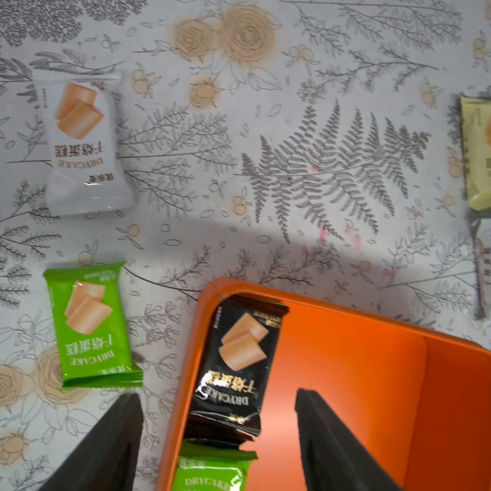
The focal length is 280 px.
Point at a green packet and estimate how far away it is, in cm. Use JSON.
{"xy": [209, 471], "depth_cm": 16.4}
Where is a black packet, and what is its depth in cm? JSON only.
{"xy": [242, 361], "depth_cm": 16.9}
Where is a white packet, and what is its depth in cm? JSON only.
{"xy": [85, 141], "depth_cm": 17.9}
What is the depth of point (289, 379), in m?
0.203
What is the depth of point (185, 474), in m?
0.162
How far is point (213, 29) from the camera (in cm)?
20.2
